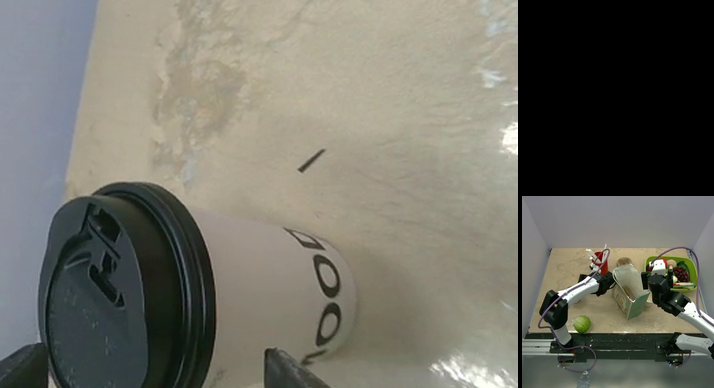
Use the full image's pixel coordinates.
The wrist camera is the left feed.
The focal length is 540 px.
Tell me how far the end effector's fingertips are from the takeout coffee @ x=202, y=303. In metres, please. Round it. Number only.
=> 0.03
